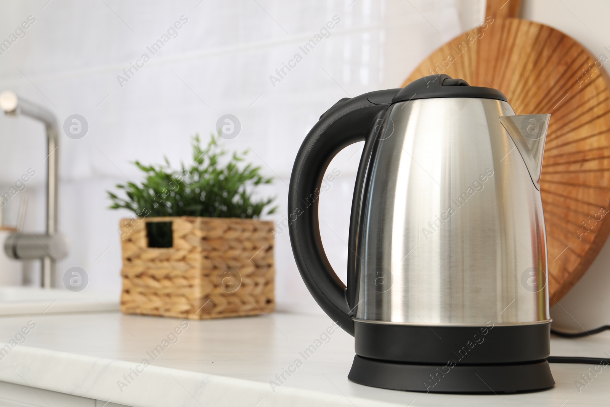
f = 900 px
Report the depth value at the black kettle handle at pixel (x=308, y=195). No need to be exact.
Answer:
The camera is separated from the black kettle handle at pixel (x=308, y=195) by 701 mm.
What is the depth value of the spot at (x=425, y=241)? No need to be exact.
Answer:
From the lens, the spot at (x=425, y=241) is about 643 mm away.
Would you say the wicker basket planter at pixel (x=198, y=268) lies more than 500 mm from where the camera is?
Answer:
yes
